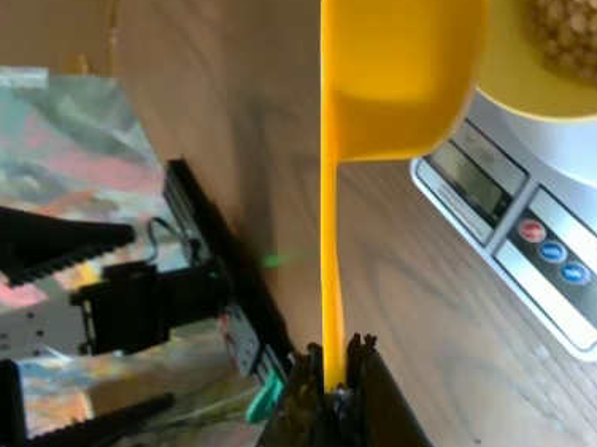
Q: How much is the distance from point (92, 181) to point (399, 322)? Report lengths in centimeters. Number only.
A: 91.1
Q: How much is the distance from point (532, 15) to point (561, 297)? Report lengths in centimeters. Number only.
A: 13.5
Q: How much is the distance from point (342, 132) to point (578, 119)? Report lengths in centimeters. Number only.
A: 10.0
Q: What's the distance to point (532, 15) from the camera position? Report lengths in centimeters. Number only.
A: 20.7
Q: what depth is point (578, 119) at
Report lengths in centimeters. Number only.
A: 16.1
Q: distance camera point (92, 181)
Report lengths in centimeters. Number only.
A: 111.6
